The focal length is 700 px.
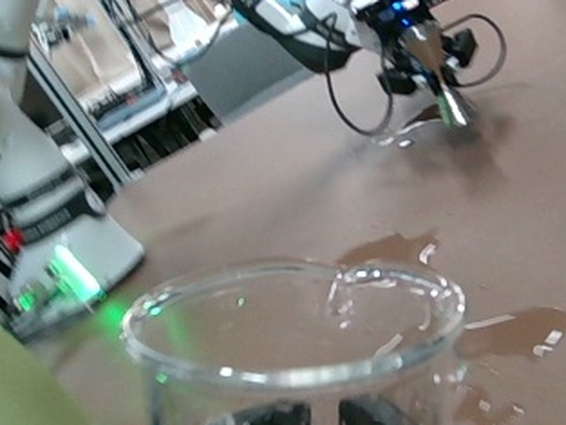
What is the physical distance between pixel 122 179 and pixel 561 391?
1.484 meters

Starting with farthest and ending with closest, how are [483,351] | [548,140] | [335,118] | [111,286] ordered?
[335,118] > [111,286] > [548,140] > [483,351]

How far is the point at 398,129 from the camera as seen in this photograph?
39.83 inches

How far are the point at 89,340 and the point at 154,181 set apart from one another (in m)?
0.670

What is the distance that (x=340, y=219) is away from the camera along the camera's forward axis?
0.854m

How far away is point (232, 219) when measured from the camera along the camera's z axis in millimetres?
1081

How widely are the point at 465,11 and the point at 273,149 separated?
500 mm

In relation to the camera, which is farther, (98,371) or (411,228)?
(98,371)

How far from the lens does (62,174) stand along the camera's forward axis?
1064 mm

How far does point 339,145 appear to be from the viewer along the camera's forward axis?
3.600ft

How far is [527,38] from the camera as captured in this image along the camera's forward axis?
3.391 feet

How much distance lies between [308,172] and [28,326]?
46.1cm

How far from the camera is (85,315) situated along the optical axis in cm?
108.1

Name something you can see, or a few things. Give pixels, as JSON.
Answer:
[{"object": "clear glass cup", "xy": [292, 395]}]

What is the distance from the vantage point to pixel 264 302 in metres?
0.144

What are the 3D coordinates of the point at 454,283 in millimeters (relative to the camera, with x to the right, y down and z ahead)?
(149, 61, 602)

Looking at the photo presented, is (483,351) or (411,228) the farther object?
(411,228)

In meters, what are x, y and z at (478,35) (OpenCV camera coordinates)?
(0.347, -0.316, 1.194)
